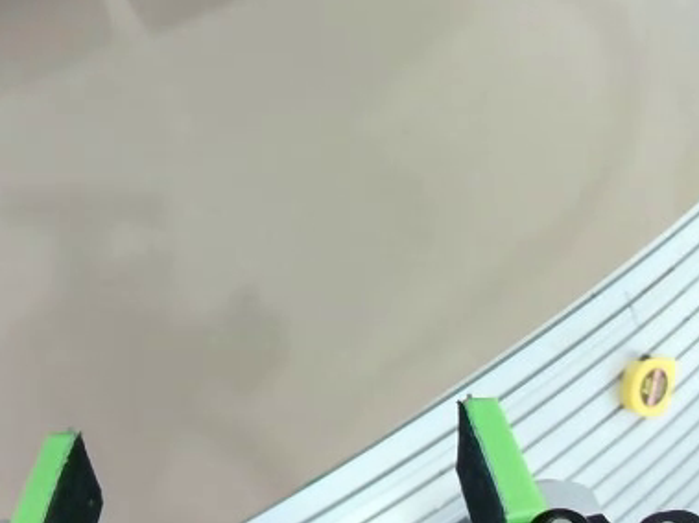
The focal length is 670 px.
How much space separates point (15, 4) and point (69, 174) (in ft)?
0.340

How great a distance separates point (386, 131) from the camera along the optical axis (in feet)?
1.287

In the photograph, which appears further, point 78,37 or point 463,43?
point 463,43

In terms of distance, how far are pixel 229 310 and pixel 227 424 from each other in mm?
67

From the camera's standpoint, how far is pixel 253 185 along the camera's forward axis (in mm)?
370

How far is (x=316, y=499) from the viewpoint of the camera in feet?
1.773

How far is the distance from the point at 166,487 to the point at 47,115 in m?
0.223

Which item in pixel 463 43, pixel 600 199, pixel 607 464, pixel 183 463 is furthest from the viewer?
pixel 607 464

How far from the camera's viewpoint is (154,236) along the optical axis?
35.4 centimetres

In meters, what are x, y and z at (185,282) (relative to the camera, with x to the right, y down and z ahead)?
(-0.090, 0.012, 0.361)

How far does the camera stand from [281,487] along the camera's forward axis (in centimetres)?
38.4

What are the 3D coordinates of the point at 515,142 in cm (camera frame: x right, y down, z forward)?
(10.8, -7.6, 42.1)

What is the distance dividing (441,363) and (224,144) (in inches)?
7.37

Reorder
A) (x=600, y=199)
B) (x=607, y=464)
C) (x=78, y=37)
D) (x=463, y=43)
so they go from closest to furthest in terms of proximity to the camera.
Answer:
(x=78, y=37), (x=463, y=43), (x=600, y=199), (x=607, y=464)

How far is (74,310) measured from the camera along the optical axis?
342mm

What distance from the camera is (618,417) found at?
0.633 meters

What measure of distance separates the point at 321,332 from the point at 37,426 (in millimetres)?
172

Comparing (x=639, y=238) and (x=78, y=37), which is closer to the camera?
(x=78, y=37)

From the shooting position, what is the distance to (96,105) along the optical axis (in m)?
0.340

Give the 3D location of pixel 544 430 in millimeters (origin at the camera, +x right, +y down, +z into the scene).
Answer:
(187, 159, 605)

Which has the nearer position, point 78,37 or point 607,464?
point 78,37

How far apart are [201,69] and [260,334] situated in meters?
0.154

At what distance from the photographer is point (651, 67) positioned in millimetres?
456
